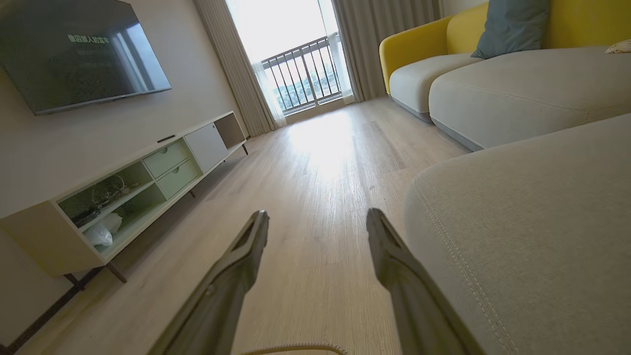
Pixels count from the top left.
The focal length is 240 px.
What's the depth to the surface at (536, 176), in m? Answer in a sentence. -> Measured from the camera, the surface at (536, 176) is 0.350 m away.
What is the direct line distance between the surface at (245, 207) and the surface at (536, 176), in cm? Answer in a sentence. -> The vector from the surface at (245, 207) to the surface at (536, 176) has a length of 138.6 cm.
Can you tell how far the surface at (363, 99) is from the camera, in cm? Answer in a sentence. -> The range from the camera to the surface at (363, 99) is 337.8 cm.
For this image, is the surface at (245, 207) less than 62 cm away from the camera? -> no
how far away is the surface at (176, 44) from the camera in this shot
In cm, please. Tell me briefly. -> The surface at (176, 44) sits 247.2 cm from the camera.
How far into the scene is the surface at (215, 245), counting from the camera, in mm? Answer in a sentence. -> Looking through the camera, the surface at (215, 245) is about 1210 mm away.
